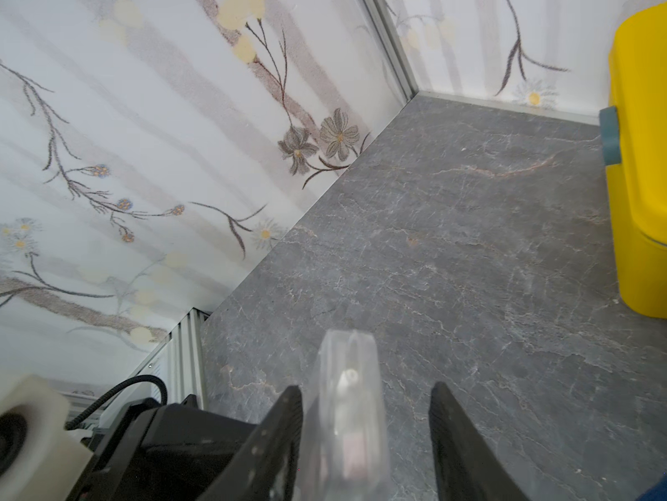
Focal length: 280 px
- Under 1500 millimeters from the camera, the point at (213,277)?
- Yes
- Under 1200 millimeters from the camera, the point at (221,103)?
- Yes
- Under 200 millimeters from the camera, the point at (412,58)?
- No
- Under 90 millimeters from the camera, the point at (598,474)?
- No
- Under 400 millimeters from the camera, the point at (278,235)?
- No
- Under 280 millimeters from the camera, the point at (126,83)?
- No
